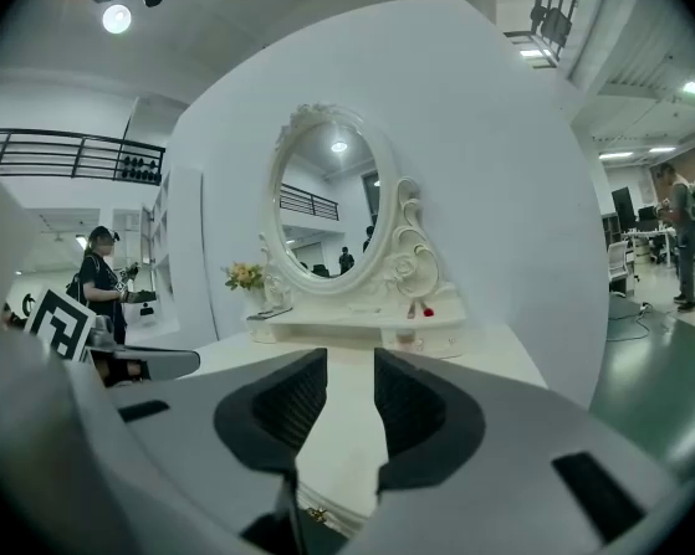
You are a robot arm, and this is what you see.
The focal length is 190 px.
Point x=325, y=190 and point x=336, y=400: which one is nearer to the camera?
point x=336, y=400
The container located at x=405, y=339 and point x=251, y=165: which one is nearer to the camera?
the container located at x=405, y=339
Point x=417, y=118 nearer to the lens than point x=335, y=116?
yes
Could you check which is nearer to the camera, point x=499, y=134 or point x=379, y=111?
point x=499, y=134
Distance from the container located at x=405, y=339 to point x=499, y=134?
21.7 inches
